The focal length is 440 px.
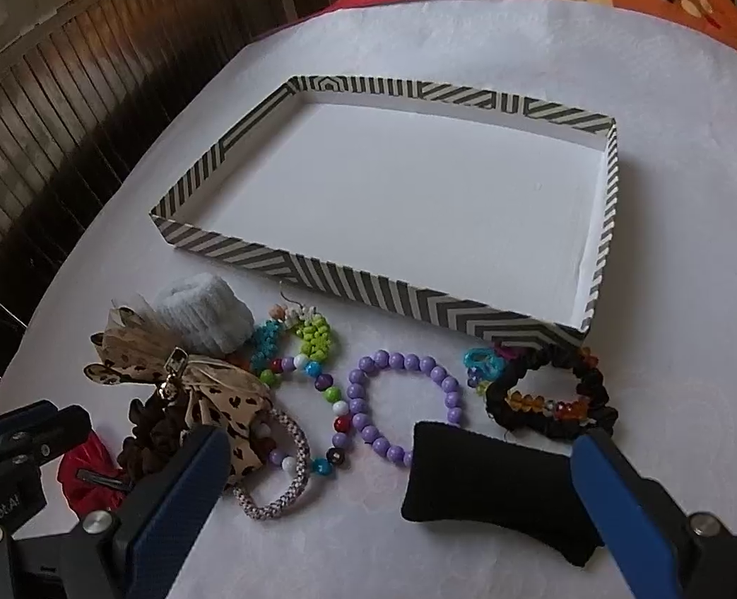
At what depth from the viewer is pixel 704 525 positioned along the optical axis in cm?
5.6

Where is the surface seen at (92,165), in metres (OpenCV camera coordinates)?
(-0.378, -0.182, 0.483)

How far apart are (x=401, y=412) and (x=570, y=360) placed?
9.8cm

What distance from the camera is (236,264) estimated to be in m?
0.32

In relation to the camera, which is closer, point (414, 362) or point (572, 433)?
point (572, 433)

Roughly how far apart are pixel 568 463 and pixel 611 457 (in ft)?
0.35

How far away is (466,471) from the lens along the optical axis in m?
0.19

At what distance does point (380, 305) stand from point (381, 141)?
189mm

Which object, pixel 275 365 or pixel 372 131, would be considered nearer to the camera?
pixel 275 365

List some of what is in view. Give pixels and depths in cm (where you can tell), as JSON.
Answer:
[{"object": "black cushion", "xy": [486, 503], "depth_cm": 18.0}, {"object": "empty striped tray", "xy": [345, 271], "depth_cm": 24.8}, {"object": "multicolour bead string", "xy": [312, 369]}, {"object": "purple bead bracelet", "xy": [403, 404]}, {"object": "leopard bow", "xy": [205, 391], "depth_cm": 22.9}, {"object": "black scrunchie", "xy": [550, 399], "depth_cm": 21.5}]

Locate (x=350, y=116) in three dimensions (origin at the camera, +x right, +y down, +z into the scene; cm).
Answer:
(-2.1, -18.6, 41.3)

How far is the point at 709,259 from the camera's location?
25.5 cm

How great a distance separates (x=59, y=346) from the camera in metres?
0.32

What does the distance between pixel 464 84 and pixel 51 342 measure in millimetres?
479

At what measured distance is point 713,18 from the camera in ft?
1.17

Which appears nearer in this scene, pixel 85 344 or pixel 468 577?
pixel 468 577

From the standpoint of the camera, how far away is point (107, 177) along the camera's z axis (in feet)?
1.68

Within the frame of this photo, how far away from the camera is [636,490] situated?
7.3cm
